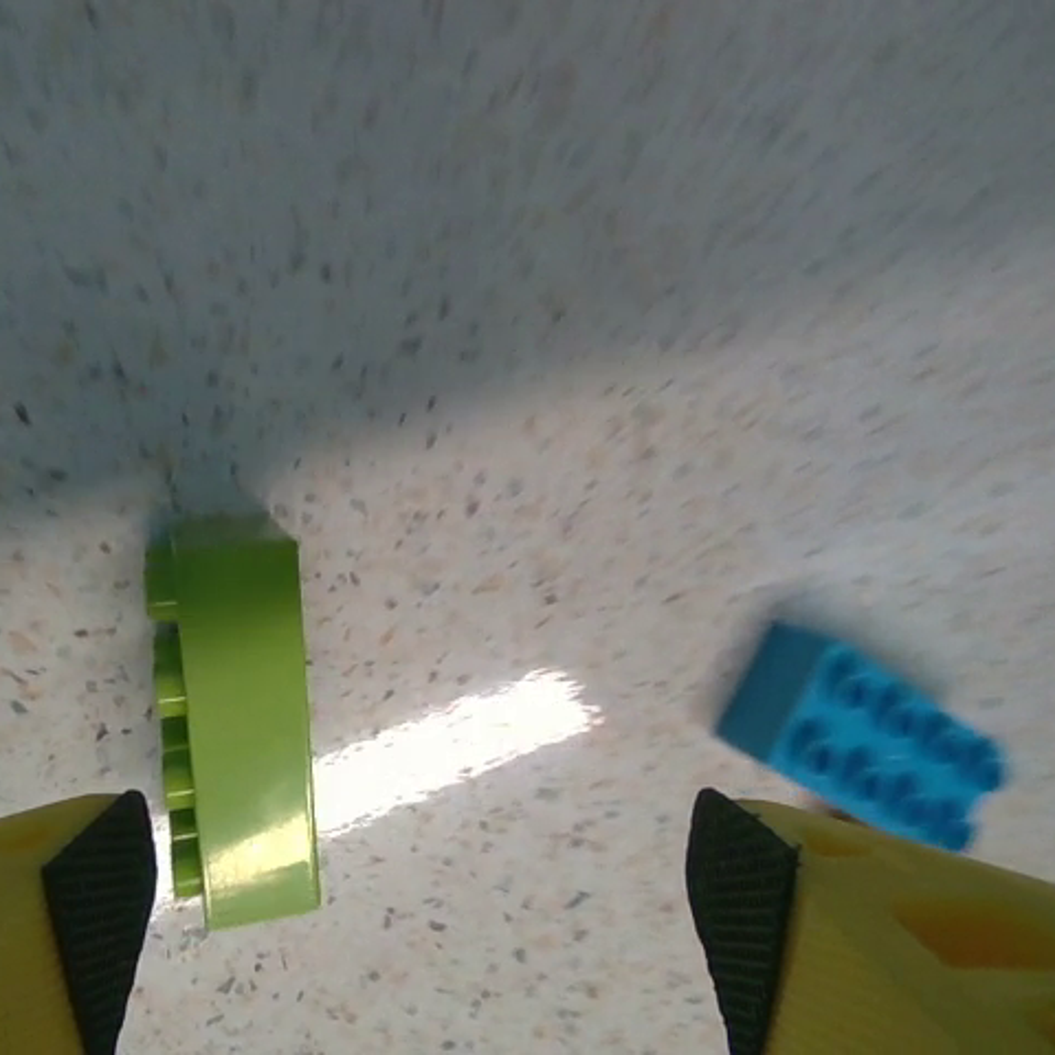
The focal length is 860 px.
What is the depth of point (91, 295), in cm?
14.9
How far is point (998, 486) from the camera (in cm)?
21.6
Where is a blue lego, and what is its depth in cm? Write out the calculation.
Position in the image: (818, 713)
Edge pixels: (829, 802), (902, 680)
Size in pixels = √((902 − 829)² + (802 − 680)²) = 142 px
Actual size ≈ 3.2 cm
Depth = focal length × actual size / size in pixels = 860 × 3.2 / 142 = 19.4 cm
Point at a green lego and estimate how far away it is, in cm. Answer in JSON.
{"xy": [223, 576], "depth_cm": 13.1}
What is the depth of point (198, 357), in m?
0.16
